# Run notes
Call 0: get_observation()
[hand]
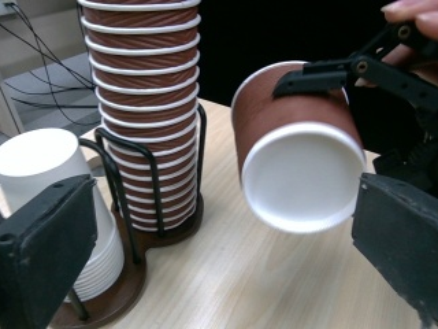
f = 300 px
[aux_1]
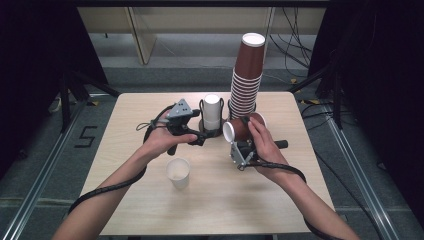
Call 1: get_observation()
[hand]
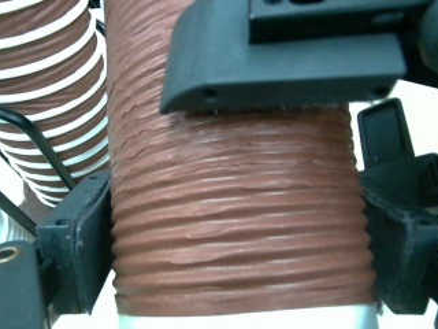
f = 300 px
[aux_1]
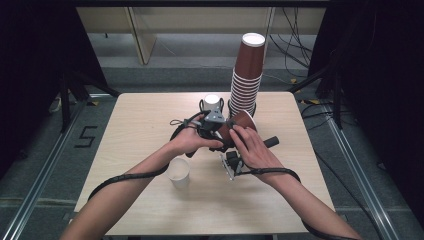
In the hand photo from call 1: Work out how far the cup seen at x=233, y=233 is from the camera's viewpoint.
5.3 cm
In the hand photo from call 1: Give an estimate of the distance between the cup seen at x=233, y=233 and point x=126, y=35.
5.1 cm
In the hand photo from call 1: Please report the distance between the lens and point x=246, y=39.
5.2 cm
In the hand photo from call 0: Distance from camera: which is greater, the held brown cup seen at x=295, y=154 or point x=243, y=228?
Point x=243, y=228
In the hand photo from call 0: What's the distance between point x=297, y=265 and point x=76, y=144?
23.7 cm
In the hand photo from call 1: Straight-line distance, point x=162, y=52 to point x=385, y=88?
4.3 cm
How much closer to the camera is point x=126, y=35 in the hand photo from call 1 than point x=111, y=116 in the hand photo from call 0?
16.8 cm
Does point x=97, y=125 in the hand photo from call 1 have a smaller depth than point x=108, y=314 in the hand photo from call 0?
Yes
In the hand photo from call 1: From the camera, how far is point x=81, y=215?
6.9 cm
